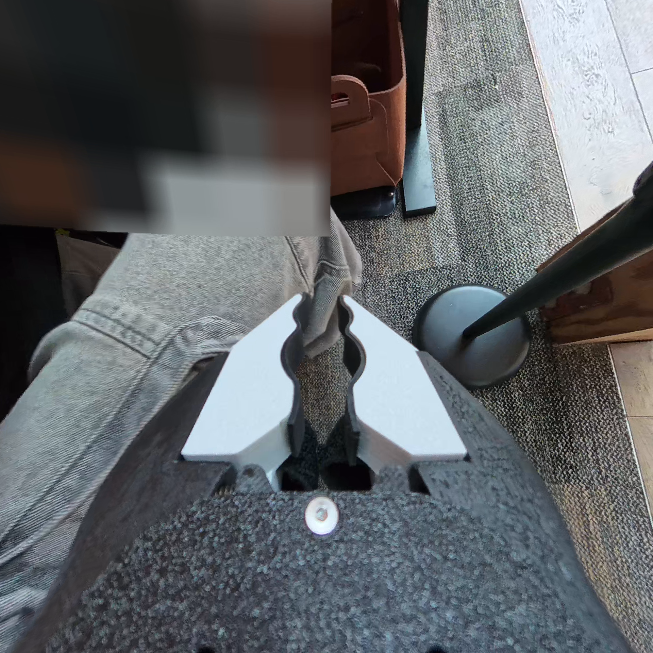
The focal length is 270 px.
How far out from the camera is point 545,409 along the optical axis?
22.84 inches

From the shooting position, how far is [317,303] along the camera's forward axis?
0.261m

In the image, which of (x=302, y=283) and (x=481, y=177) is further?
(x=481, y=177)

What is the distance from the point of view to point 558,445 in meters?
0.564

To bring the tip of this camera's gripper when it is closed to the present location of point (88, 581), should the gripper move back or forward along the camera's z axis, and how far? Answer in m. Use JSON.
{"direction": "back", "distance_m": 0.107}

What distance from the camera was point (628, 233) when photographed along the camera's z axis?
15.7 cm

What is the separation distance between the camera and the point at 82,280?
21.1 cm

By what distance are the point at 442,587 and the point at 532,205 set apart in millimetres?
836

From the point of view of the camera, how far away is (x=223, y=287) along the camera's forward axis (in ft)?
0.402

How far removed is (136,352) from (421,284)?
663 millimetres

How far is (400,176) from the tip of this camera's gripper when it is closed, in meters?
0.693

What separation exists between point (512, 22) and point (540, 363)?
907 millimetres

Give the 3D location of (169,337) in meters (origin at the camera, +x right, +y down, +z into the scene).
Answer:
(-0.083, 0.006, 0.146)

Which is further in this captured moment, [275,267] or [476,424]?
[275,267]

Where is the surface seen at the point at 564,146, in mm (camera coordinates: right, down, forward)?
(564, -428, 650)

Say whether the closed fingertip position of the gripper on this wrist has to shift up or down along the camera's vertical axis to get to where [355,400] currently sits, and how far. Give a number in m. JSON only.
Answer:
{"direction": "down", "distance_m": 0.036}

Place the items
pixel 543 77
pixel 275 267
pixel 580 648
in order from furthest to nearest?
pixel 543 77 → pixel 275 267 → pixel 580 648

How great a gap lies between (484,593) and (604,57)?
44.08 inches

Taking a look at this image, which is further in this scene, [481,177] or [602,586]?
[481,177]

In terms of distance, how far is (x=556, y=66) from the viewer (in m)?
0.684

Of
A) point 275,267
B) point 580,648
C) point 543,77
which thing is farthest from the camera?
point 543,77

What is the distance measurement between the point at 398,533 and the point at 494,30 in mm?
1182

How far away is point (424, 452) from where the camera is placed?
2.52 inches

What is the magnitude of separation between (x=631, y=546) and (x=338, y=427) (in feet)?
1.903

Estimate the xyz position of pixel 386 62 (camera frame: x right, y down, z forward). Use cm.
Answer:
(16.2, -71.3, 74.0)

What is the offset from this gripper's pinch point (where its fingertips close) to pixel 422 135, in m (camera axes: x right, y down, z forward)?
(0.259, -0.496, 0.580)

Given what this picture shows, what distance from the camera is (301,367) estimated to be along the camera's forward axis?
759 millimetres
